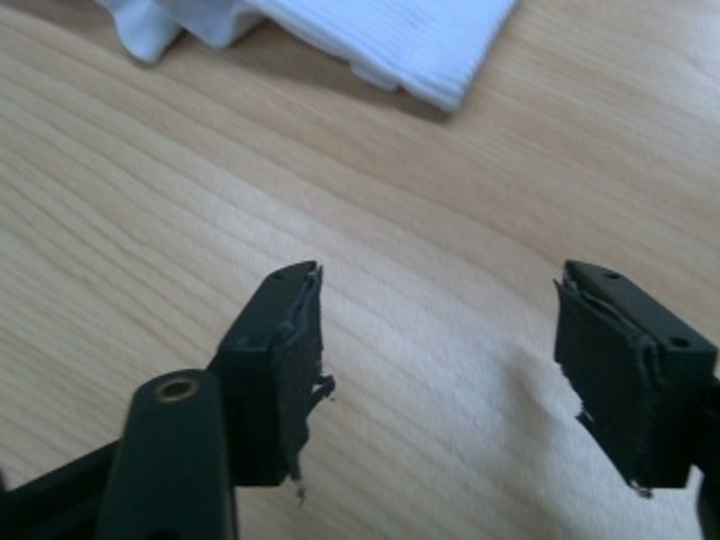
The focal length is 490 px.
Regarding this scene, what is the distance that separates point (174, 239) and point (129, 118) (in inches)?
2.23

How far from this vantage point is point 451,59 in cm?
16.1

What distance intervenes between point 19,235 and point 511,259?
0.155m

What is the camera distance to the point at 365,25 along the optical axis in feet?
0.569

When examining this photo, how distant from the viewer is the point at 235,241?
0.154 metres

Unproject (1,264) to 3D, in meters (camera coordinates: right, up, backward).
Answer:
(-0.111, 0.002, -0.161)

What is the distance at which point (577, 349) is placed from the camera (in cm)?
8.8

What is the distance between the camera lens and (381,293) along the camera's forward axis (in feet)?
0.461

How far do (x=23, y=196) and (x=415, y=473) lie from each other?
0.508 ft

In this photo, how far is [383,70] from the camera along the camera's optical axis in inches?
6.50

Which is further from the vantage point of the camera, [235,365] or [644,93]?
[644,93]

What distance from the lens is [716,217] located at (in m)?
0.138

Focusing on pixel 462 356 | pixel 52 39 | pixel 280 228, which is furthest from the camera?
pixel 52 39

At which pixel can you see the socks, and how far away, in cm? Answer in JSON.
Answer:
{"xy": [372, 34], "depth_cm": 17.1}

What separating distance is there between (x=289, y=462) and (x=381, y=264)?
78 millimetres

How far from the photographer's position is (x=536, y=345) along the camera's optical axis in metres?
0.129

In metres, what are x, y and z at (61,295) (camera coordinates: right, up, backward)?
(-0.089, -0.008, -0.153)
